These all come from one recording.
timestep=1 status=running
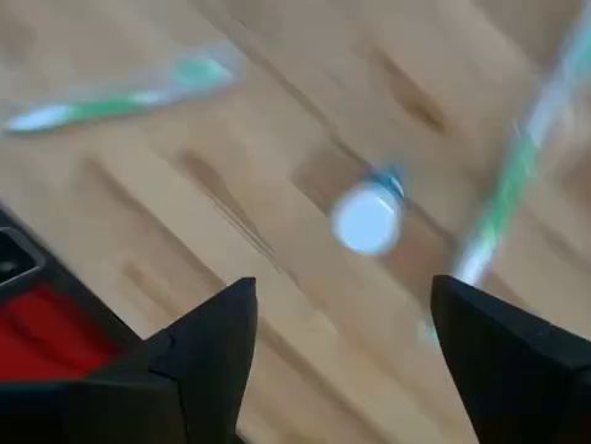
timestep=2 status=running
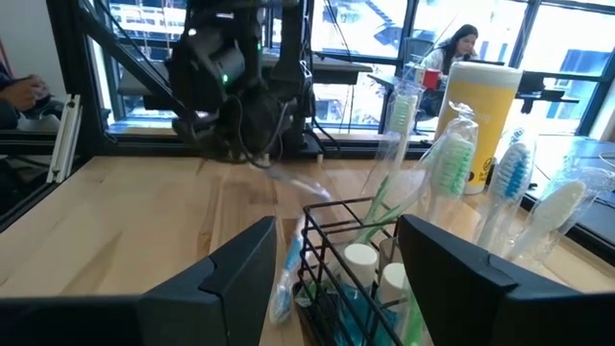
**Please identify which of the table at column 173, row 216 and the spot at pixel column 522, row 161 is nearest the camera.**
spot at pixel column 522, row 161

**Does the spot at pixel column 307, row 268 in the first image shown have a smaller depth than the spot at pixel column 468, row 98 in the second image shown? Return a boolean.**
True

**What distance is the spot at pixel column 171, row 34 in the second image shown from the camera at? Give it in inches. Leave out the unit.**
122.0

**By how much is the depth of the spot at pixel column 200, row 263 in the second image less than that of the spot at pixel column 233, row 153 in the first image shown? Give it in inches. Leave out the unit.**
7.0

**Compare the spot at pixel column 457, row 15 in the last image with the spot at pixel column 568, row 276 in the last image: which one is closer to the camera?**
spot at pixel column 568, row 276 in the last image

